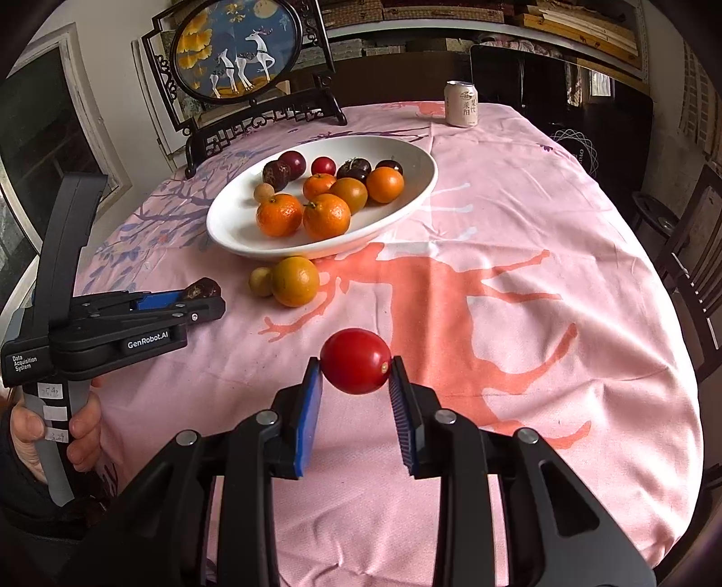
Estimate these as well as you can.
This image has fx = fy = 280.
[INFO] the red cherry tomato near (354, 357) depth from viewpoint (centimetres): 11
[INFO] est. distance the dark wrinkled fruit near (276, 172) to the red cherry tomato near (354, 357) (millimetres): 282
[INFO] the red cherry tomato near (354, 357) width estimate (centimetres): 3
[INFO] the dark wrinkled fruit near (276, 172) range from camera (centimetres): 31
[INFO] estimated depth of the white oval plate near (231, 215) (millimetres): 292
